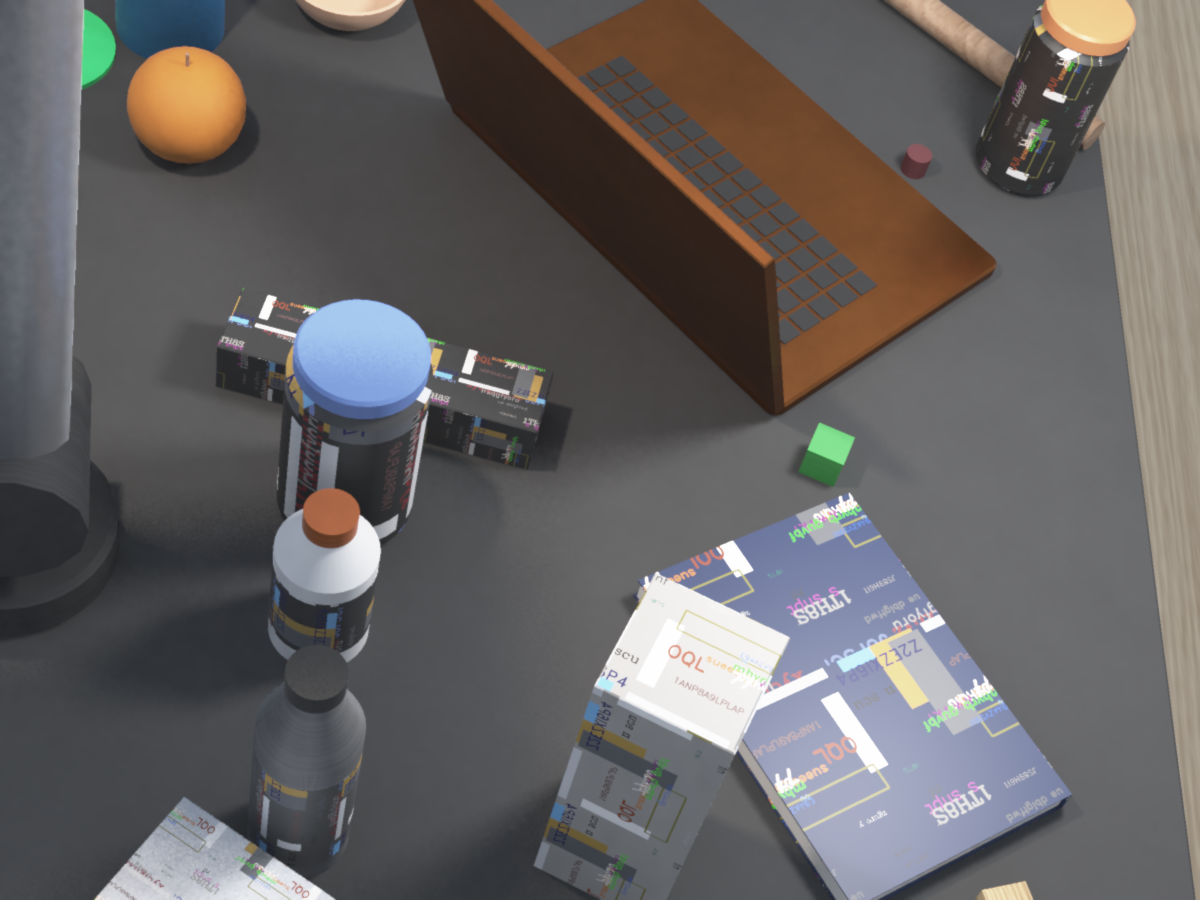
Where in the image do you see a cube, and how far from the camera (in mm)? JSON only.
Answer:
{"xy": [826, 454], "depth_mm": 1281}

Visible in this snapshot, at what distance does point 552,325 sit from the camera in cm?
133.7

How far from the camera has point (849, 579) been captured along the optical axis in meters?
1.236

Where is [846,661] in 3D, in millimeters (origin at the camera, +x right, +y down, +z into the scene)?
(145, 125, 1201)

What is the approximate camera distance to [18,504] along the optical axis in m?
1.051

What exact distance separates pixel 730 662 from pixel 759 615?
0.241m

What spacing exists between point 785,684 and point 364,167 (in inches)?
18.64

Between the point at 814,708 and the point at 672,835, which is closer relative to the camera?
the point at 672,835

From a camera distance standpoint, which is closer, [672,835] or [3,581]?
[672,835]

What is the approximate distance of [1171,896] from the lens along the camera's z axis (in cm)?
116.4

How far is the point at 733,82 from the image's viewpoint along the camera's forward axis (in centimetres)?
148.8

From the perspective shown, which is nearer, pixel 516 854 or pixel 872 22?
pixel 516 854

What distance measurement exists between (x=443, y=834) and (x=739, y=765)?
177 mm

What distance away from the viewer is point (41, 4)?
0.811 metres

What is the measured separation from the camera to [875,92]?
152.6cm

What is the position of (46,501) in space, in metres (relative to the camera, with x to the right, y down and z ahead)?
(-0.286, 0.027, 1.052)

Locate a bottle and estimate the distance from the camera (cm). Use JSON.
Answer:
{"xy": [306, 763], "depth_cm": 98.2}

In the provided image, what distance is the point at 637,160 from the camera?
117.4cm

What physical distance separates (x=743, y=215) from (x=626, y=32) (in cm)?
19.0
